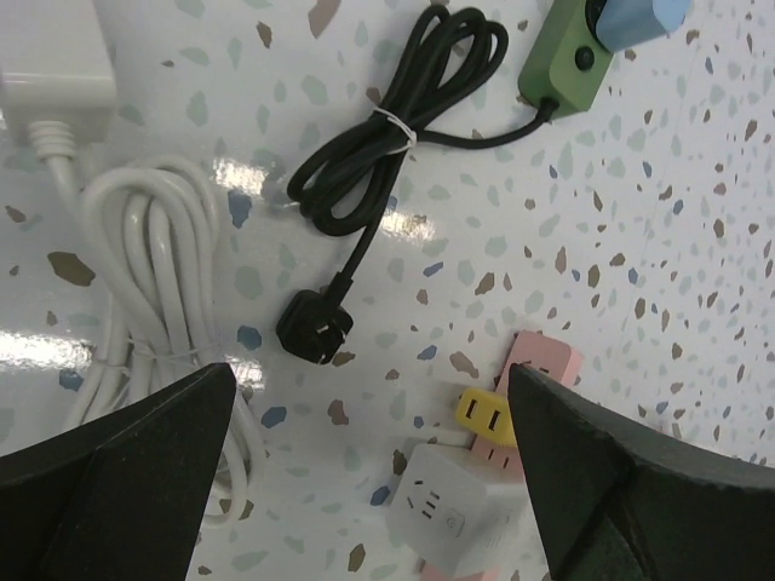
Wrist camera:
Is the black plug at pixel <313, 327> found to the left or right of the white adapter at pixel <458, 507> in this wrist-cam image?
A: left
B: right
A: left

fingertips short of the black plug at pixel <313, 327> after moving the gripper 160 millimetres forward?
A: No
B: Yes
A: No

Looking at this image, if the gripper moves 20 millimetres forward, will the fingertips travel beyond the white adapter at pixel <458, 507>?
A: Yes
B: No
A: Yes

